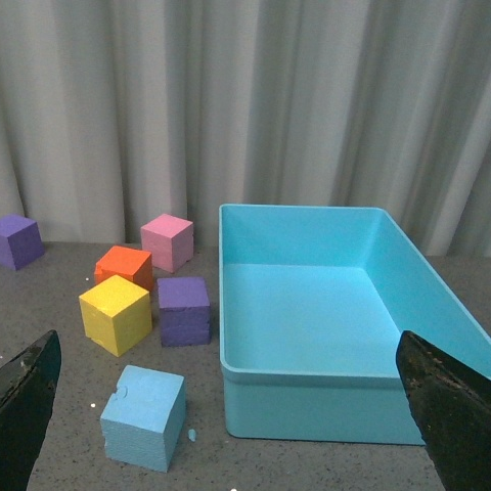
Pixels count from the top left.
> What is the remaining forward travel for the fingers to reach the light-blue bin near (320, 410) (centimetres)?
Estimated 15.9 centimetres.
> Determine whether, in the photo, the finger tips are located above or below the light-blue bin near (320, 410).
In the photo, the finger tips are above the light-blue bin near (320, 410).
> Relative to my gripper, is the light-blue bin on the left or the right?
Right, no doubt.
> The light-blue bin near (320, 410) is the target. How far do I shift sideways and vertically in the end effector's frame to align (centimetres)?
It's 10.6 centimetres right and 22.6 centimetres down in the gripper's frame.
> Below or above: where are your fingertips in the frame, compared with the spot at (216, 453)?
The fingertips appear above the spot at (216, 453) in the frame.
